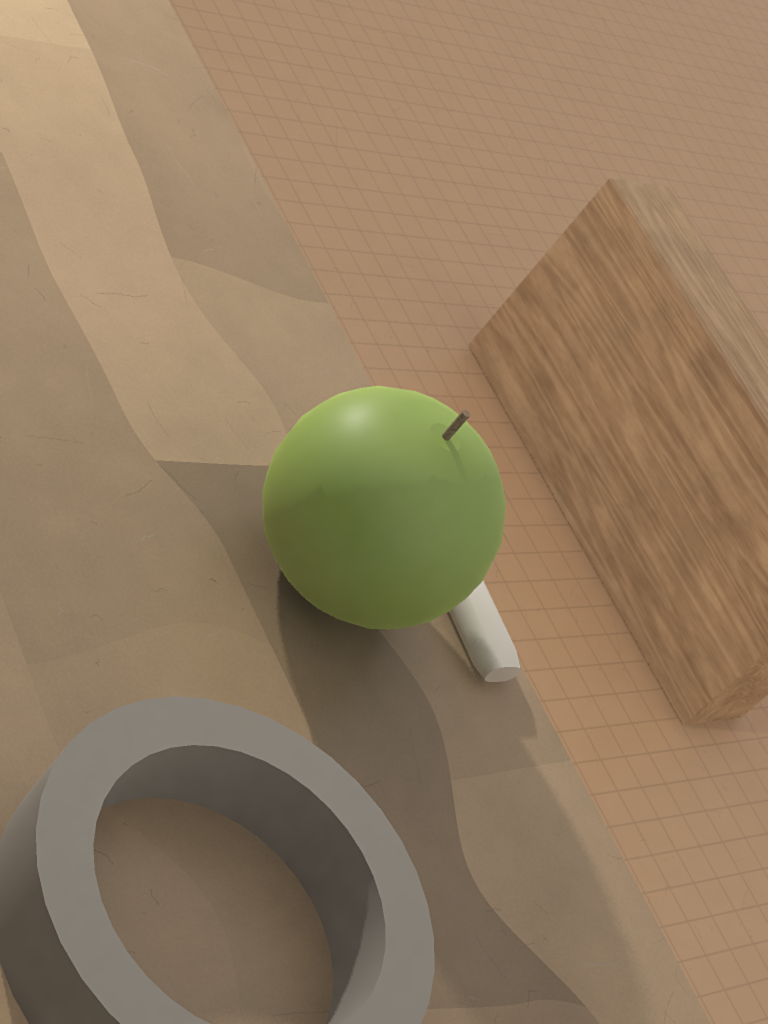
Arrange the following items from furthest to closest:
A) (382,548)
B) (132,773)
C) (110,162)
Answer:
(110,162), (382,548), (132,773)

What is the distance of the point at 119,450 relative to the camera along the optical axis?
566 millimetres

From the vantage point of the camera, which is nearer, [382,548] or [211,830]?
[211,830]

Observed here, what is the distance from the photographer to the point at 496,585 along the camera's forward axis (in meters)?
2.077

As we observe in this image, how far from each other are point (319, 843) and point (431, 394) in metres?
1.750

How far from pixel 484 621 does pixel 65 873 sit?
192 millimetres

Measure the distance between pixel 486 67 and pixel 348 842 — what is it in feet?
7.973

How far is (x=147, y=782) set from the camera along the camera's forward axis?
1.588 ft

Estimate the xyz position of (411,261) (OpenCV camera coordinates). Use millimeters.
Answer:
(33, -296, 2382)

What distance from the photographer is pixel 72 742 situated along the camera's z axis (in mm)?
458

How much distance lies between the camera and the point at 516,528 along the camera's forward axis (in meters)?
2.160

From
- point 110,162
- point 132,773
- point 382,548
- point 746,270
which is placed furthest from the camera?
point 746,270

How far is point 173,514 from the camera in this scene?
56.1 cm

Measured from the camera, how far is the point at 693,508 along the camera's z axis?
2.084 metres

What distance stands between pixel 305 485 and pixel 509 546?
1.604 meters

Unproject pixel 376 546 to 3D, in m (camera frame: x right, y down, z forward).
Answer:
(-0.002, 0.009, 0.530)

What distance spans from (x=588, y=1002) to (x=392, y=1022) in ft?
0.298

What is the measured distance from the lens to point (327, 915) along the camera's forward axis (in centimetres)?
49.6

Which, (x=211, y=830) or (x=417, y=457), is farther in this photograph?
(x=417, y=457)

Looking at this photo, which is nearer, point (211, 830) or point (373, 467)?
point (211, 830)

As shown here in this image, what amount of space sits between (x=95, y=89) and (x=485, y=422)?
159.7 cm

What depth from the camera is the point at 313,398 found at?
63.1 centimetres

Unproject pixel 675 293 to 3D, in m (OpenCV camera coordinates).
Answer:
(0.304, -0.228, 2.099)
